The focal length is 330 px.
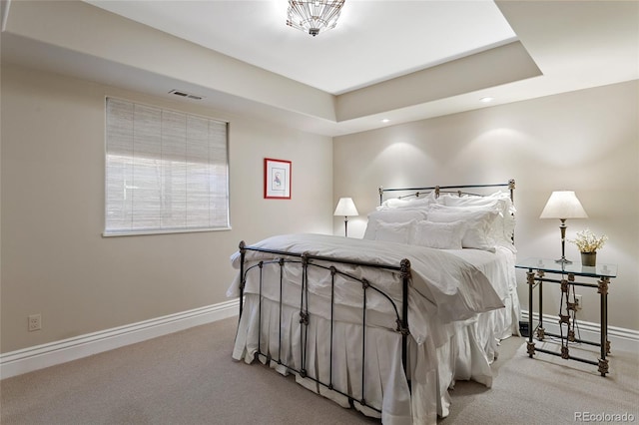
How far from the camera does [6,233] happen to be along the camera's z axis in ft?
8.25

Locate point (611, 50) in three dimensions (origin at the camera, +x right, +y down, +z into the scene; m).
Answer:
(2.09, -1.16, 2.34)

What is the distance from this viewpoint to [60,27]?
91.0 inches

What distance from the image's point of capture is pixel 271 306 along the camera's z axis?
2607 millimetres

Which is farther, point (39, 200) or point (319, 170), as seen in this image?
point (319, 170)

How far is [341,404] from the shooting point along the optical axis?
79.9 inches

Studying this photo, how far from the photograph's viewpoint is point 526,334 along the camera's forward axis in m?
3.21

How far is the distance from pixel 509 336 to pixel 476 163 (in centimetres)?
189

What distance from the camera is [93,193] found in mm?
2938

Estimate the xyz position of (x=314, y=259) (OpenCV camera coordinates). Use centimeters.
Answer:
(-4, 32, 223)

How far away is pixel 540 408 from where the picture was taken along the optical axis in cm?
203

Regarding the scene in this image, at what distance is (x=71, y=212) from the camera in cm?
281

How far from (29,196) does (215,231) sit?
5.52 feet

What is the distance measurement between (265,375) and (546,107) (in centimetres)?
365

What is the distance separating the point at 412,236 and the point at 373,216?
593mm

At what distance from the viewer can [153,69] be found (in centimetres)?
277

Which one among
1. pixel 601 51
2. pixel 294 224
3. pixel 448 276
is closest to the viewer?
pixel 448 276

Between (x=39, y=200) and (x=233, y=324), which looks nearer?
(x=39, y=200)

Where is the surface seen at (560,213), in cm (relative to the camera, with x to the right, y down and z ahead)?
(214, 1, 290)

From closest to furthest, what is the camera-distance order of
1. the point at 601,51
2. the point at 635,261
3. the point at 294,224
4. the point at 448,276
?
the point at 448,276
the point at 601,51
the point at 635,261
the point at 294,224

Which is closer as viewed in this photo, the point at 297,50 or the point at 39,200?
the point at 39,200

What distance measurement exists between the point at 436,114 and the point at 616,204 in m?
1.99

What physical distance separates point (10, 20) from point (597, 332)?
205 inches
